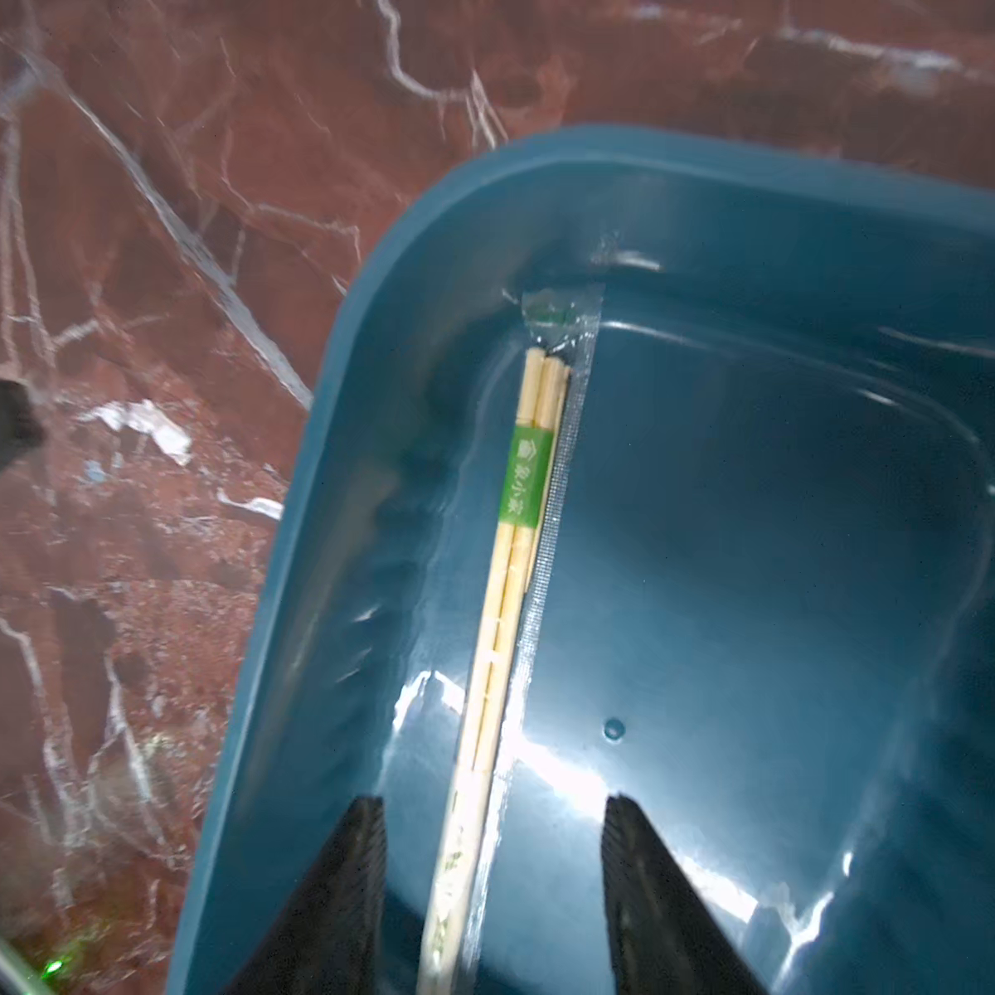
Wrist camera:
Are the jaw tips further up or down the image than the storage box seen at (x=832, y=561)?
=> Down.
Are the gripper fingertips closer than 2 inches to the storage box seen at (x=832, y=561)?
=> Nope.
